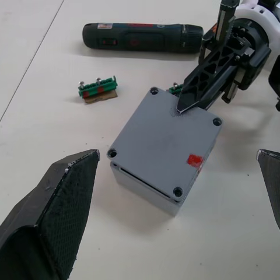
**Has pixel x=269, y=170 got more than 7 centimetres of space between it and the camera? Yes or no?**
yes

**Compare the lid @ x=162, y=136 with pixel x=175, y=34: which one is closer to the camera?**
The nearer one is the lid @ x=162, y=136.

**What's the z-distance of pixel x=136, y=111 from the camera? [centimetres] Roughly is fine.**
I'd estimate 20 centimetres.

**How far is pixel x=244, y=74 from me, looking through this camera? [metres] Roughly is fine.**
The depth is 0.20 metres.

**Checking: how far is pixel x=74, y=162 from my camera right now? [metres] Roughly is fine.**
Maybe 0.08 metres.

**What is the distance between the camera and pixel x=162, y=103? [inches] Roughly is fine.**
Estimated at 8 inches.

